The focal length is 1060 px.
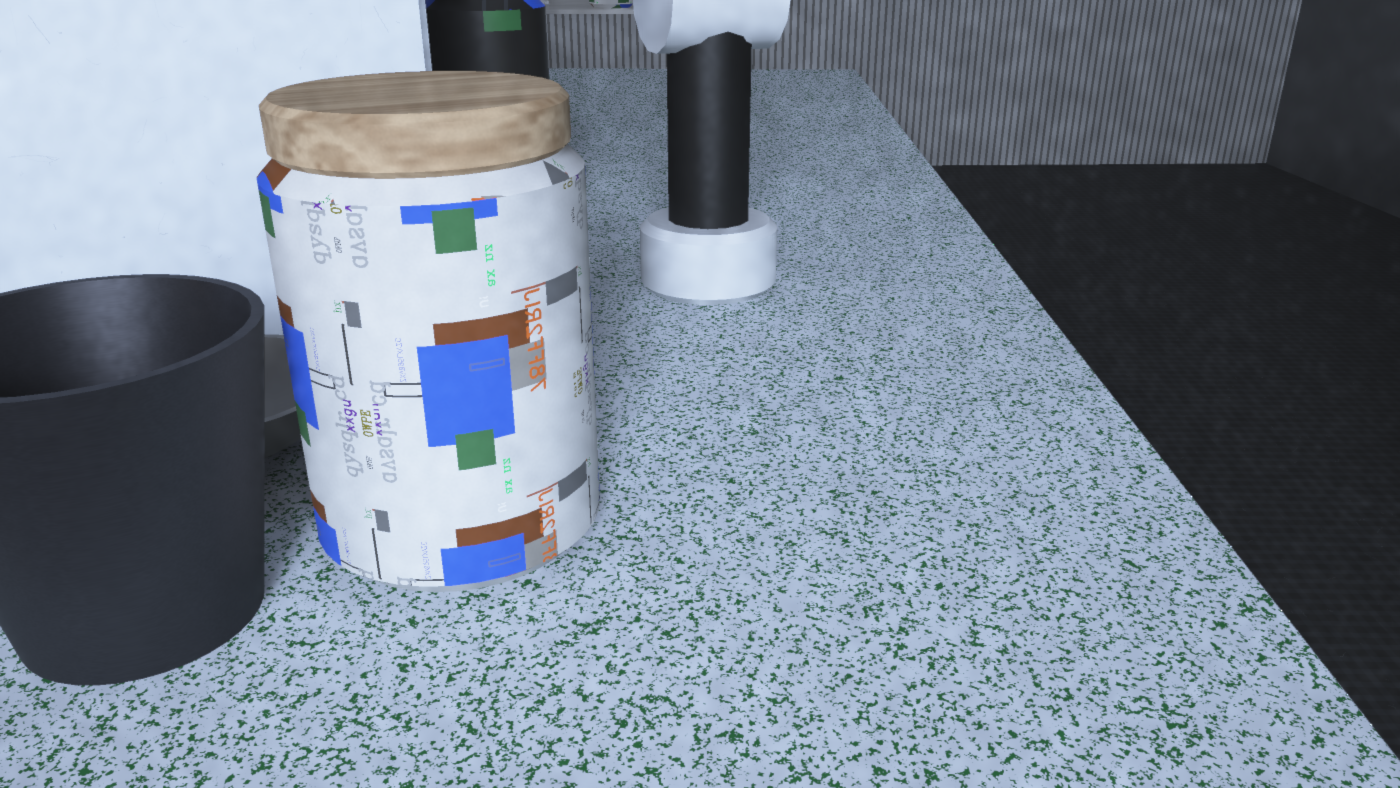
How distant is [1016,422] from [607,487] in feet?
0.516

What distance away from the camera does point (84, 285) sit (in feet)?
0.942

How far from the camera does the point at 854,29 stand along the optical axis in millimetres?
3546

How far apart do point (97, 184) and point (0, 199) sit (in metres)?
0.033

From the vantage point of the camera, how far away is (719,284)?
0.507 metres

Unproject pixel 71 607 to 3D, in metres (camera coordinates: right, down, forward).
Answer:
(-0.146, 0.050, 0.246)

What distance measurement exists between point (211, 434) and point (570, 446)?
0.092m

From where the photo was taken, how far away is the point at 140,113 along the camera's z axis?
400 mm

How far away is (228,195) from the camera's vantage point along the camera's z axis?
422 millimetres

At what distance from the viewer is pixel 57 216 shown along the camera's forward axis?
0.404 meters

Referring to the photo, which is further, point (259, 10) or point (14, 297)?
point (259, 10)

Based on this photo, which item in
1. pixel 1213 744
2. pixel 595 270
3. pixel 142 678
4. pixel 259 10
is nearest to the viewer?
pixel 1213 744

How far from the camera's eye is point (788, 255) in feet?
1.936

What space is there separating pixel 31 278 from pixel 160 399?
0.231 m

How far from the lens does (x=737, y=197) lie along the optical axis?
0.509 m

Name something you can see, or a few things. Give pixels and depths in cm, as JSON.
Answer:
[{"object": "cup", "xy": [130, 473], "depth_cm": 23.4}]

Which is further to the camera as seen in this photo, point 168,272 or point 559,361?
point 168,272

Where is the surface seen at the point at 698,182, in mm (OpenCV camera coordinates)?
(-1, -100, 502)
